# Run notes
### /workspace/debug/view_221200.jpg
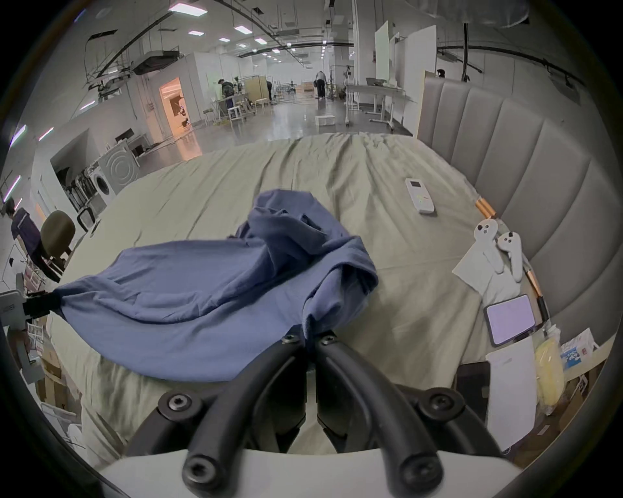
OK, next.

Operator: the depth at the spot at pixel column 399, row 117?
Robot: 251.2cm.
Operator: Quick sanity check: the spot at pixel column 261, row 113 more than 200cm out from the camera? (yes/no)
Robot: Yes.
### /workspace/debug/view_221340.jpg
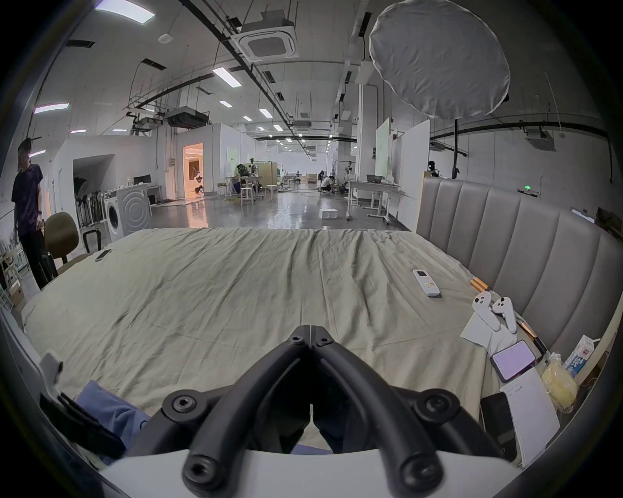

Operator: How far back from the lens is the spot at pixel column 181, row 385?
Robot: 19.5cm.
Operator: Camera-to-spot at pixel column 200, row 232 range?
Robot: 91.9cm.
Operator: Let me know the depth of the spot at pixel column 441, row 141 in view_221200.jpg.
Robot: 55.5cm.
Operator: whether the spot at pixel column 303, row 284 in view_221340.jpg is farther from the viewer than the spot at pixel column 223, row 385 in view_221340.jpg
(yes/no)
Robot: Yes.
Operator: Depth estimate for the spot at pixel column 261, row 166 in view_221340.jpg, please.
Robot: 628.7cm.
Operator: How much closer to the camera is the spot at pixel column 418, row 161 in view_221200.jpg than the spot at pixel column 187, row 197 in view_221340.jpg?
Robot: 545.4cm.
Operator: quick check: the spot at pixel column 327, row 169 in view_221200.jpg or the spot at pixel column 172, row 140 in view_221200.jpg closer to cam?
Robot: The spot at pixel column 327, row 169 in view_221200.jpg.
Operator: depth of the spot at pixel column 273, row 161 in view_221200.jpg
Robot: 59.3cm.
